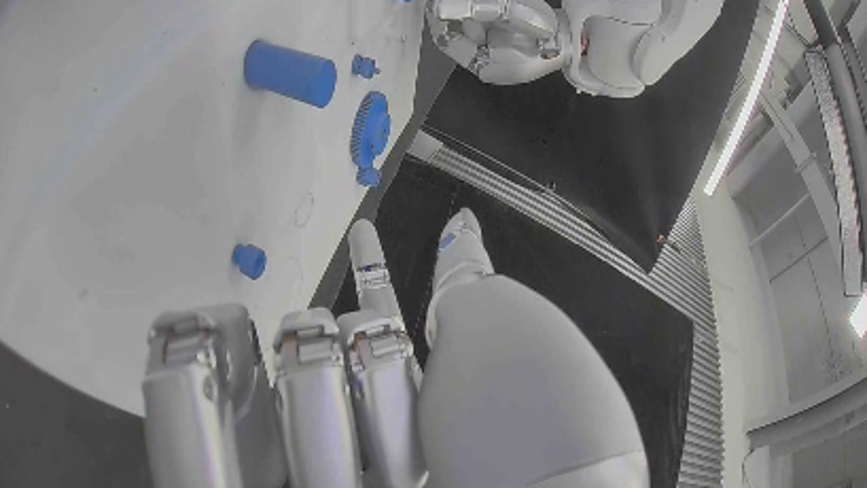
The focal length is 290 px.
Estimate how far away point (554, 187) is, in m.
1.125
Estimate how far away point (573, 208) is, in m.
1.149
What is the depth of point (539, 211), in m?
1.123
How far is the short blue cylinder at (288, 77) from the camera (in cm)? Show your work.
Actual size ≈ 1.5 cm
Edges: (283, 94), (296, 51)
Apparent size = √((296 - 283)² + (94 - 51)²) = 45 px
Depth = focal length × actual size / apparent size = 290 × 1.5 / 45 = 9.7 cm
